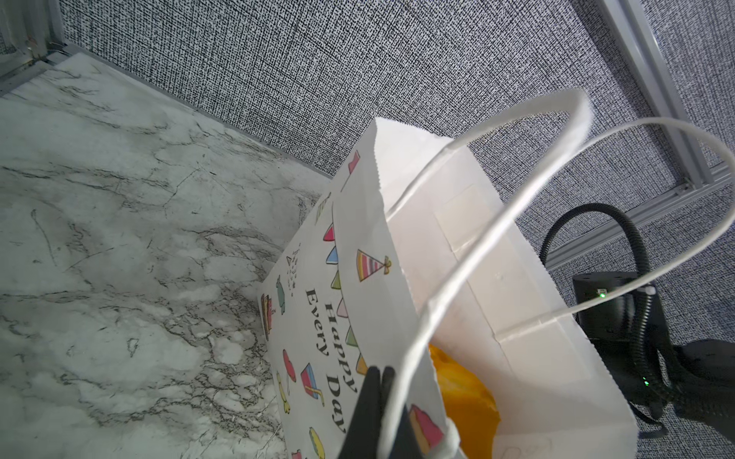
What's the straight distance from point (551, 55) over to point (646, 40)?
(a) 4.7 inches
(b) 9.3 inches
a
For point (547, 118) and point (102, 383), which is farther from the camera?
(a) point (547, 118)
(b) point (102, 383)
a
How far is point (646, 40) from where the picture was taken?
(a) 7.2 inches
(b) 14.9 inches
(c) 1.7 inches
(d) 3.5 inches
b
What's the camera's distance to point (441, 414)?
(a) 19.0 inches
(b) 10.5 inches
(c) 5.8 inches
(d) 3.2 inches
d
